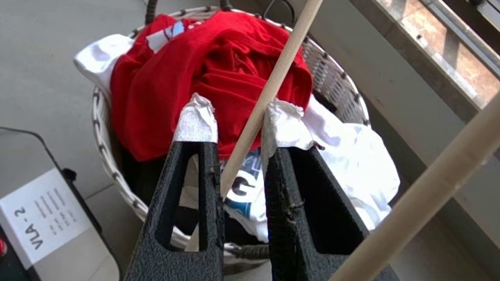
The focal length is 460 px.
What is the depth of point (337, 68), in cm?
63.3
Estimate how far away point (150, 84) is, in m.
0.523
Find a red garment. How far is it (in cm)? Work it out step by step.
Pixel: (216, 61)
Edge pixels: (147, 160), (221, 11)
Span in the image = √((221 - 147)² + (160 - 11)²) = 166 px
Physical span ≈ 20.0 cm
Distance = focal length · physical span / span in the image = 460 · 20.0 / 166 = 55.4 cm
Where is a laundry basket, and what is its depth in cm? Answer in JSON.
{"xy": [336, 92], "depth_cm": 64.6}
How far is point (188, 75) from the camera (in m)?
0.511
